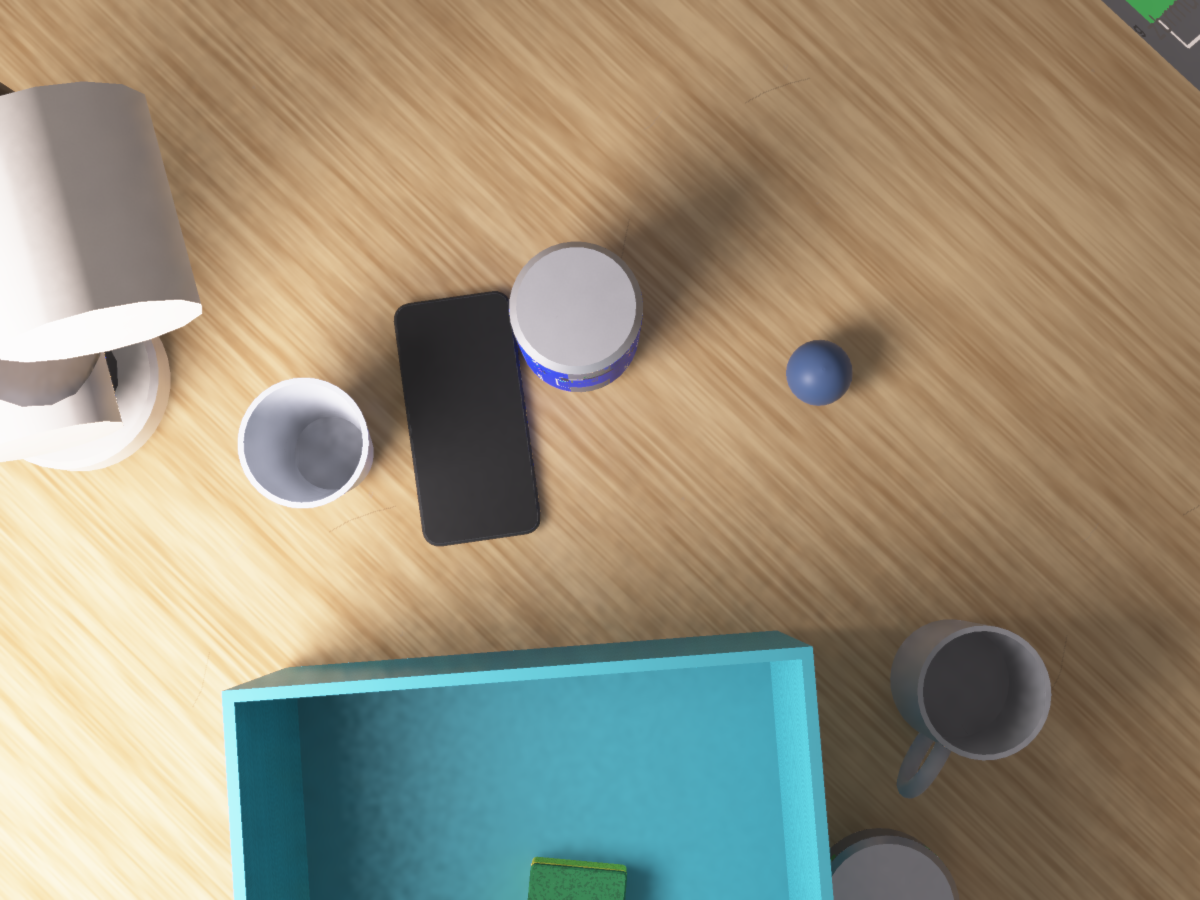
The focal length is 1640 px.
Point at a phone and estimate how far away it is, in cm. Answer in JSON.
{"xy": [467, 419], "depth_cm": 99.9}
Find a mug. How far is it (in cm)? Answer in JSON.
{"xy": [966, 696], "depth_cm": 99.2}
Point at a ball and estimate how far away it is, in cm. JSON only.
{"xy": [819, 372], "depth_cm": 96.9}
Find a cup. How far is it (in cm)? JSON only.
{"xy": [304, 443], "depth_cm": 100.3}
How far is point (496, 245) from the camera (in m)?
1.014
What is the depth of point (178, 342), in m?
1.011
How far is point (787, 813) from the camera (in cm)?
95.9
